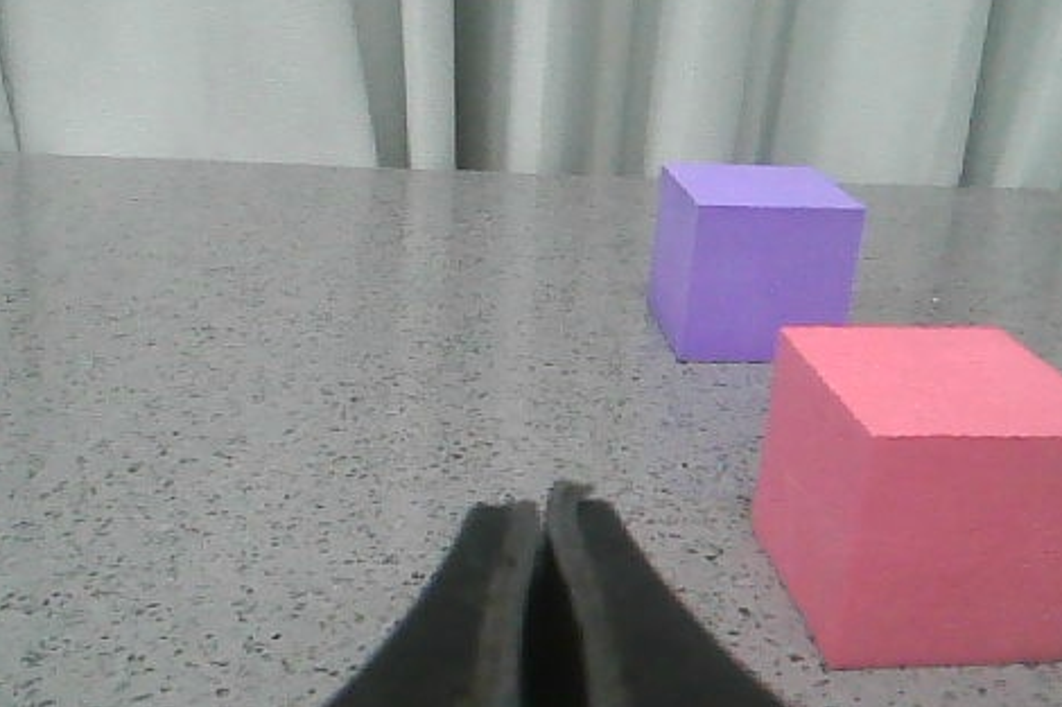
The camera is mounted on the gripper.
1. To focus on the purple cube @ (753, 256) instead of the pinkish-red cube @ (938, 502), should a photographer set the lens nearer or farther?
farther
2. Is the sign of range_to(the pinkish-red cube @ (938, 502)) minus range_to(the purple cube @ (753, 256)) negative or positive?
negative
